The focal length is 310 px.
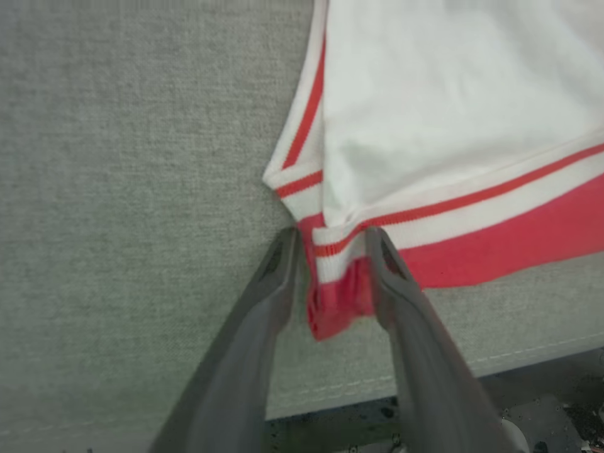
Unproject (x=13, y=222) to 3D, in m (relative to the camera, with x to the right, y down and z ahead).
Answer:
(-0.082, -0.001, 0.089)

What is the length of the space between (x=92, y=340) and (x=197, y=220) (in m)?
0.049

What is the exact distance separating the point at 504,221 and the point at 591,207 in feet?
0.144

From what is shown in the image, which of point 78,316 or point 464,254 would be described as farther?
point 464,254

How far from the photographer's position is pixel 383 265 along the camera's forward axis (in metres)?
0.087

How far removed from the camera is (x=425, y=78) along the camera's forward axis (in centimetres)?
10.4

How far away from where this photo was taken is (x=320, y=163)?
0.102m

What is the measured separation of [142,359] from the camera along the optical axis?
0.328 feet

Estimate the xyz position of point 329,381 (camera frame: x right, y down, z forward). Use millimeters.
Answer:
(11, 59, 118)

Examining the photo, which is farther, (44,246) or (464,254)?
(464,254)

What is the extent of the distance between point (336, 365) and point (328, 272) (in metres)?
0.040

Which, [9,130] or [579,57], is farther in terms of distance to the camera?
[579,57]

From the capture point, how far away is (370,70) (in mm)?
101

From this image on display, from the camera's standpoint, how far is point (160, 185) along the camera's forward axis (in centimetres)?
9.3

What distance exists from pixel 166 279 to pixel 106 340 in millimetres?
27

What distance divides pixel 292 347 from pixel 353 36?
10.8 centimetres

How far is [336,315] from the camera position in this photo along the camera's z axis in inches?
4.39

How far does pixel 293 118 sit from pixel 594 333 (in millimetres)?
164

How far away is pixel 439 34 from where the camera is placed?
10.3cm

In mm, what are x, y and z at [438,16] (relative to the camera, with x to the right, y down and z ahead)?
(49, -75, 102)

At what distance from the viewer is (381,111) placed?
102 millimetres
